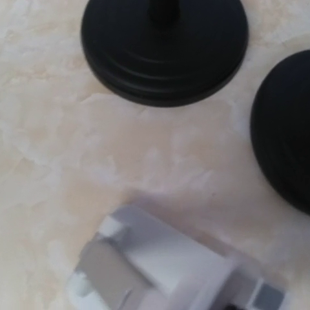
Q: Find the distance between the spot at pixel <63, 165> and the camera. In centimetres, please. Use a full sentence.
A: The camera is separated from the spot at pixel <63, 165> by 19.7 cm.
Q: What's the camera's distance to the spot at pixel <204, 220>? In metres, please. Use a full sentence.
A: The distance between the lens and the spot at pixel <204, 220> is 0.186 m.
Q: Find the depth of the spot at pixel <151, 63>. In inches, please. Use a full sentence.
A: The spot at pixel <151, 63> appears at a camera distance of 7.7 in.
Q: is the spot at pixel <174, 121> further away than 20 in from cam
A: nope
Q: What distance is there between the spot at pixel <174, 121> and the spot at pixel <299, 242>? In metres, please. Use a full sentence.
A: Measured point to point, the spot at pixel <174, 121> and the spot at pixel <299, 242> are 0.104 m apart.
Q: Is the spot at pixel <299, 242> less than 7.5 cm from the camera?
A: nope
